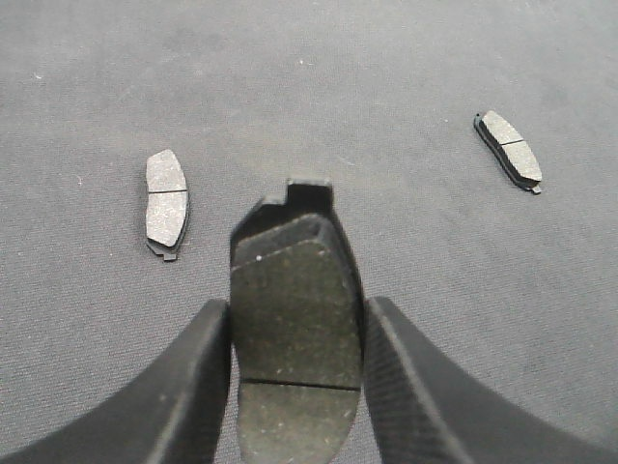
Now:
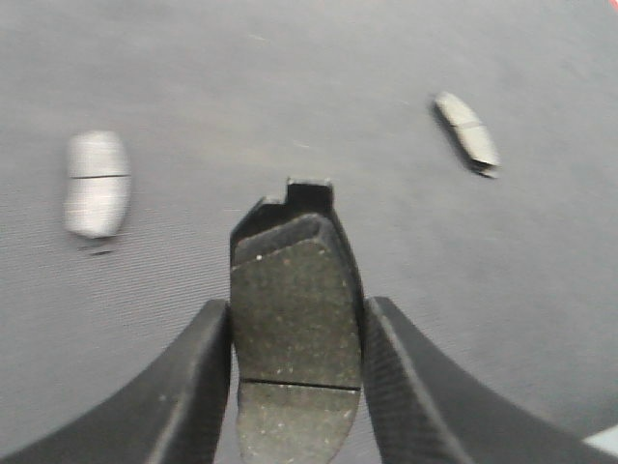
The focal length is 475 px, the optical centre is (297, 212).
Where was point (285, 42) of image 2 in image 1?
[331, 67]
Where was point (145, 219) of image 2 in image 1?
[205, 231]
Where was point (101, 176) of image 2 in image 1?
[167, 191]
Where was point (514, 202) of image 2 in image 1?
[562, 217]
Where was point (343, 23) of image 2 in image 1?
[386, 48]
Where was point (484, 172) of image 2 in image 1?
[530, 188]
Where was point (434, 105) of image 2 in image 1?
[476, 124]
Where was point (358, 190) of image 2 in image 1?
[405, 205]
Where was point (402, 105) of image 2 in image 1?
[446, 124]
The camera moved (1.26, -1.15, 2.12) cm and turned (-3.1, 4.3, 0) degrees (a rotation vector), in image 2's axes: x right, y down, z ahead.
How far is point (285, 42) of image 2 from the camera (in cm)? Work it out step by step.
Same point in image 1: (331, 67)
Lens distortion: small
With the camera's turn undone = (331, 67) rotated by (3.1, -4.3, 0) degrees = (296, 39)
Disparity in x = 296 - 285 = 11 px
Pixels from centre = 296 - 297 = -1 px
Depth = (focal length · move right - pixels from centre · move ahead) / disparity = (475 · 1.26 - (-1) · 2.12) / 11 = (598.5 - (-2.12)) / 11 = 600.62 / 11 = 54.6 cm
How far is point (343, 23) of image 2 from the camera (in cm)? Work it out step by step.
Same point in image 1: (386, 48)
Lens distortion: small
With the camera's turn undone = (386, 48) rotated by (3.1, -4.3, 0) degrees = (351, 21)
Disparity in x = 351 - 343 = 8 px, too small to triangulate
Depth ≈ 57.9 cm
